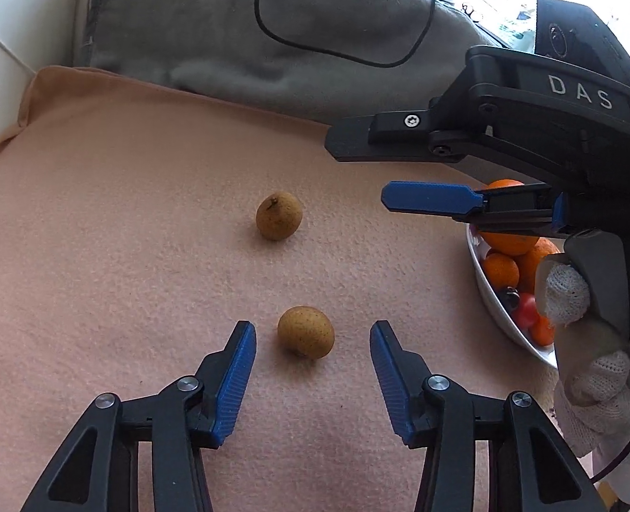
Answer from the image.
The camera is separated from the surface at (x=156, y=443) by 5.1 cm.
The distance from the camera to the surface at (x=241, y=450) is 9.7 cm.
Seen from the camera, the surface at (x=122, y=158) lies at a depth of 17.1 cm.
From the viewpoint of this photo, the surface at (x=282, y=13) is 18.4 cm away.
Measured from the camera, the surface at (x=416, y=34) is 20.5 cm away.
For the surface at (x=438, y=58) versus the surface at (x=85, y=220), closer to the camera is the surface at (x=85, y=220).
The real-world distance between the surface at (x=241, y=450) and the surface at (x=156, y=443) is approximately 5.8 cm.
